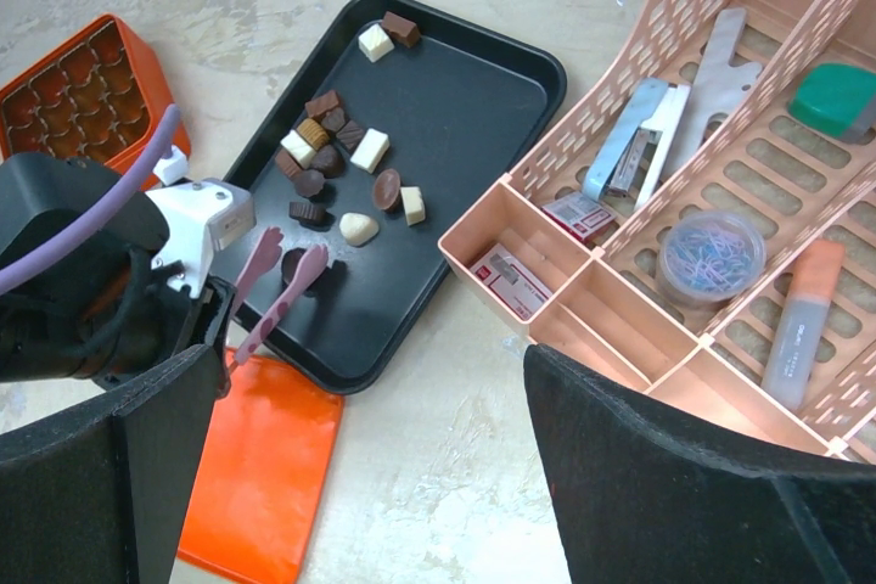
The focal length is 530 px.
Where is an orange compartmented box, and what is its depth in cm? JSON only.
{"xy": [79, 108], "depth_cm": 57.3}
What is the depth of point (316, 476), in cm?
44.4
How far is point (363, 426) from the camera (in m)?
0.446
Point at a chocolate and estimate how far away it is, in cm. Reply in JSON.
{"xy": [388, 181], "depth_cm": 46.4}
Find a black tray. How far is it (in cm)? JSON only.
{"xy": [462, 94], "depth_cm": 48.6}
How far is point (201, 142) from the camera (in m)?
0.565
